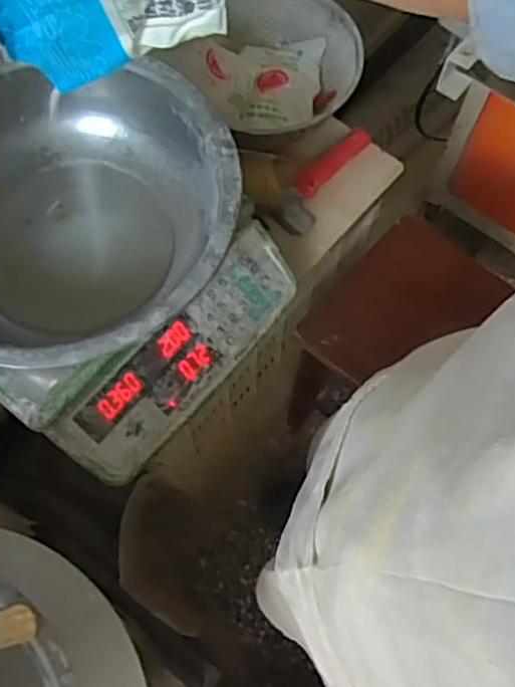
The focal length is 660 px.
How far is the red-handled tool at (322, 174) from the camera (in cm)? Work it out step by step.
Edge pixels: (361, 128), (289, 232)
Real span parallel to the image plane ≈ 16.1 cm
Span in pixels = sqrt((361 - 289)^2 + (232 - 128)^2) = 126 px
Depth = focal length * real span / span in pixels = 660 * 16.1 / 126 = 84.3 cm
